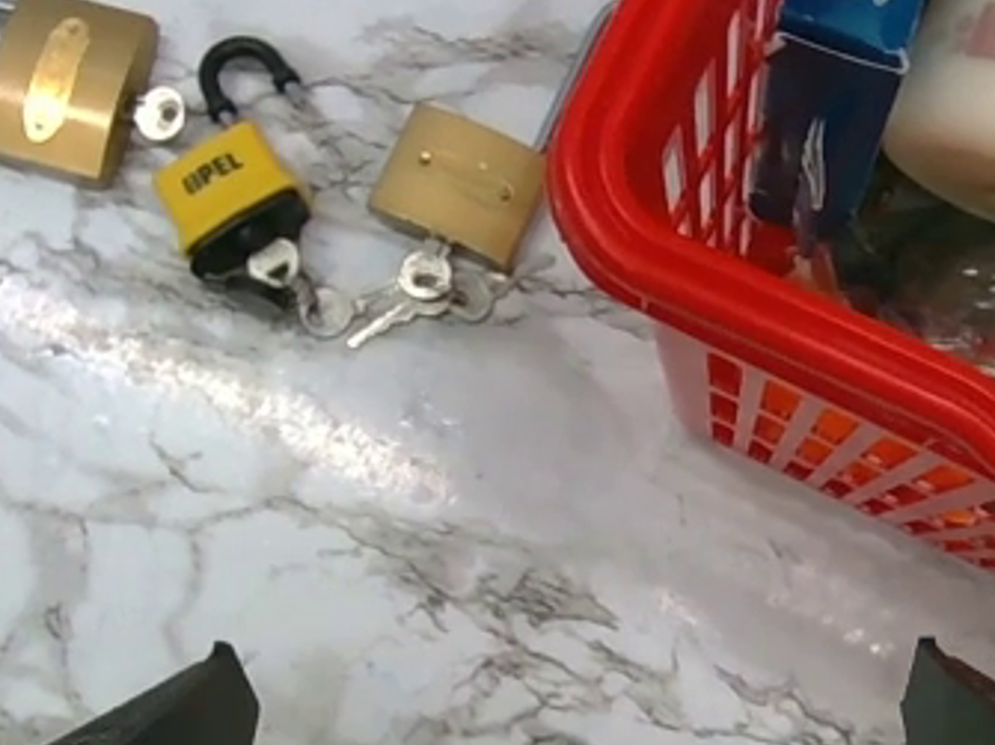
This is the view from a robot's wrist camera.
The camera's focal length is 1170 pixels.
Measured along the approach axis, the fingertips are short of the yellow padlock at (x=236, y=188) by 0.280 m.
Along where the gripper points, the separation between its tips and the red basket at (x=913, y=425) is 0.064 m.
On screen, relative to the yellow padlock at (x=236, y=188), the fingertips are lower.
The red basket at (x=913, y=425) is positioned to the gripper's right.
